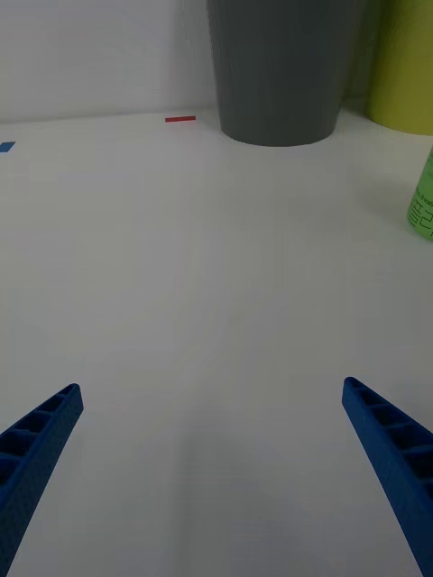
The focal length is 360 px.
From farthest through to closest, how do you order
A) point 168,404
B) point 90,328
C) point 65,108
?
point 65,108 → point 90,328 → point 168,404

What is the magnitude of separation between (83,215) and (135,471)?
0.25 m

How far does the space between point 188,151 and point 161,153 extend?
33mm

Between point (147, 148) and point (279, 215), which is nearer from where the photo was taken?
point (279, 215)

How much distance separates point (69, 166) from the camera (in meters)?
0.42

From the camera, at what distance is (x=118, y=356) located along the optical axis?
0.21 m

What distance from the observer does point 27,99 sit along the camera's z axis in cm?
53.3

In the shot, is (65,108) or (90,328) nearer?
(90,328)

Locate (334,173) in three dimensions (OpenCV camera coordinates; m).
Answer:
(0.127, -0.124, 0.376)

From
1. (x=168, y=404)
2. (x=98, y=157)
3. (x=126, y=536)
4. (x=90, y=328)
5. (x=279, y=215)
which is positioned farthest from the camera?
(x=98, y=157)

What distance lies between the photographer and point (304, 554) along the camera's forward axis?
0.454 ft

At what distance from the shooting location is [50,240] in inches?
12.17

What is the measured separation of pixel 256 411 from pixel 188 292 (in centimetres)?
9.9

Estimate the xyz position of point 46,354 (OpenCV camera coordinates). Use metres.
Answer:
(-0.104, 0.040, 0.217)

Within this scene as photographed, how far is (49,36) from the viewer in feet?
1.57

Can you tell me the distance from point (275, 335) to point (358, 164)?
0.27 m

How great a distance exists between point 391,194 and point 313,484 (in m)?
0.28

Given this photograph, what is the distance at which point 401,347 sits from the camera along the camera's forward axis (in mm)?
207

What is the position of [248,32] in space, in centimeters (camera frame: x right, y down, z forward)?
(3.4, -26.3, 35.7)

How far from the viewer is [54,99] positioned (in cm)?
53.5

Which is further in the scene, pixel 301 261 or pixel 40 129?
pixel 40 129

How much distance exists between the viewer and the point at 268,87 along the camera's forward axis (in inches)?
15.29

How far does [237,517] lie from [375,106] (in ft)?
1.70
